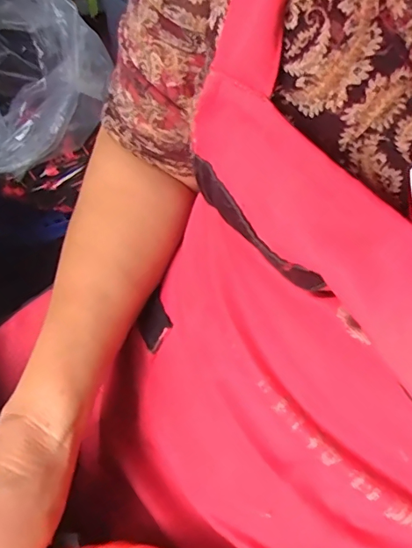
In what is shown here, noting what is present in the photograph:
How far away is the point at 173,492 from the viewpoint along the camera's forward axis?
0.313 metres

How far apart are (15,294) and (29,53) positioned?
37.6 centimetres

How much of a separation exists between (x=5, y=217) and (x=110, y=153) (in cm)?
44.0

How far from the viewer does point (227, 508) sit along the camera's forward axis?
0.904 feet

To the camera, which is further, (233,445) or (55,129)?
(55,129)

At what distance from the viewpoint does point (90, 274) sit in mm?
319

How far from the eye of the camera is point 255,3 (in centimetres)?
17.8

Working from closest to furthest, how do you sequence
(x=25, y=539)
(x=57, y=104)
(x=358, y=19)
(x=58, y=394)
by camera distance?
1. (x=358, y=19)
2. (x=25, y=539)
3. (x=58, y=394)
4. (x=57, y=104)

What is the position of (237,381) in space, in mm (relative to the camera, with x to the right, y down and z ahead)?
(17, 57, 263)

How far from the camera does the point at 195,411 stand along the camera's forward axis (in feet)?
0.960

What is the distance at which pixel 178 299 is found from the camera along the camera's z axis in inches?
12.57

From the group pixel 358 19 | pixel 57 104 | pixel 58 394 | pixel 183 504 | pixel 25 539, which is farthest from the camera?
pixel 57 104

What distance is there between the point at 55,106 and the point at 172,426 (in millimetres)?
453

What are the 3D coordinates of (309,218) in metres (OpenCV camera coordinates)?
(0.036, -0.019, 0.169)

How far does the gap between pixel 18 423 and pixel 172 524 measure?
11.9 centimetres

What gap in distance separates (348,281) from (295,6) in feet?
0.333

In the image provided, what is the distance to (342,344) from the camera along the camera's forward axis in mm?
222

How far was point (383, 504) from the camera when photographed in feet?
0.750

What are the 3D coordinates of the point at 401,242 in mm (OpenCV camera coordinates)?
(60, -10, 151)

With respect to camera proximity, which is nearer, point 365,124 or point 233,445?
point 365,124

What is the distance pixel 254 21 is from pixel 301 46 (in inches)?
0.82

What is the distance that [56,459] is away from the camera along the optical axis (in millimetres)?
259
